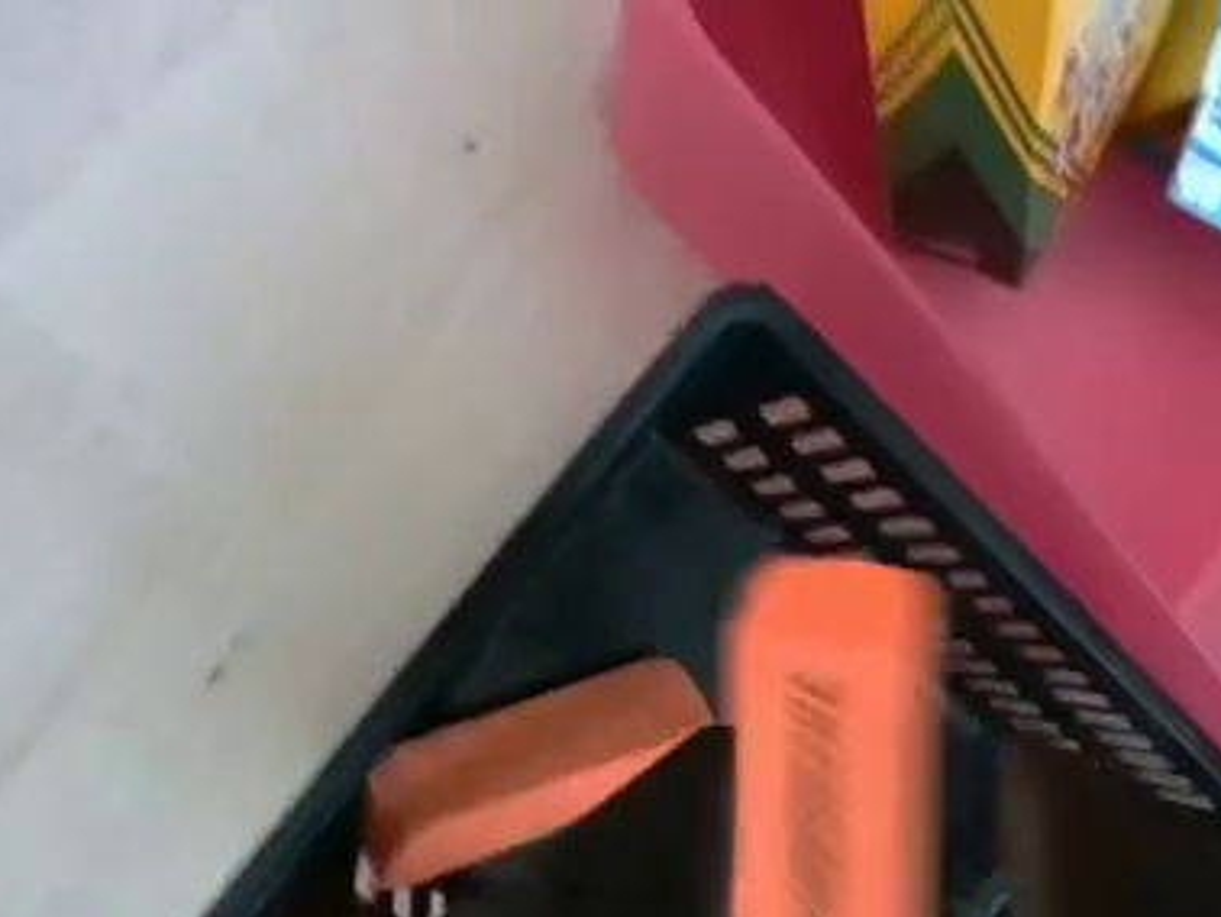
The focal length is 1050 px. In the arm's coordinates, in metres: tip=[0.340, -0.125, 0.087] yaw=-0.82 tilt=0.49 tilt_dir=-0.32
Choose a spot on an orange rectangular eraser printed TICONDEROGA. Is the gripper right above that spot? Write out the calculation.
Orange rectangular eraser printed TICONDEROGA: pixel (482, 786)
Spot straight below the gripper: (614, 642)
Gap right in the image ~ -0.028 m
Gap up in the image ~ -0.018 m
Image right, in the arm's axes = (cos(yaw), sin(yaw)) = (cos(-0.82), sin(-0.82)) = (0.682, -0.731)
Image up, in the arm's axes = (-sin(yaw), cos(yaw)) = (0.731, 0.682)
Move = gap right * image right + gap up * image up = -0.028 * (0.682, -0.731) + (-0.018) * (0.731, 0.682) = (-0.032, 0.008) m
Goal = tip + move = (0.340, -0.125) + (-0.032, 0.008) = (0.308, -0.117) m
Length of the move = sqrt((-0.032)**2 + 0.008**2) = 0.033 m
Lined up (within 0.02 m)? 0.033 >= 0.02, so no
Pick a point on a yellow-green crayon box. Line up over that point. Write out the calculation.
Yellow-green crayon box: pixel (1006, 75)
Spot straight below the gripper: (614, 642)
Gap right in the image ~ 0.035 m
Gap up in the image ~ 0.083 m
Image right, in the arm's axes = (cos(yaw), sin(yaw)) = (cos(-0.82), sin(-0.82)) = (0.682, -0.731)
Image up, in the arm's axes = (-sin(yaw), cos(yaw)) = (0.731, 0.682)
Move = gap right * image right + gap up * image up = 0.035 * (0.682, -0.731) + 0.083 * (0.731, 0.682) = (0.085, 0.031) m
Goal = tip + move = (0.340, -0.125) + (0.085, 0.031) = (0.425, -0.094) m
Length of the move = sqrt(0.085**2 + 0.031**2) = 0.090 m
Lined up before the move (within 0.02 m)? 0.090 >= 0.02, so no
